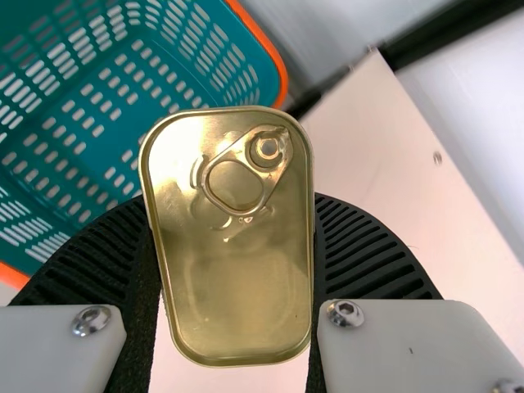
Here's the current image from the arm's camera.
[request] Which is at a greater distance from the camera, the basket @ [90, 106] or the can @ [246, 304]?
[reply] the basket
